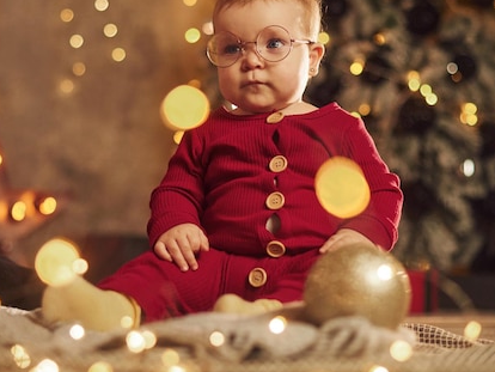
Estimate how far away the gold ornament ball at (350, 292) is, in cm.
95.8
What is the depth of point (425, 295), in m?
2.559
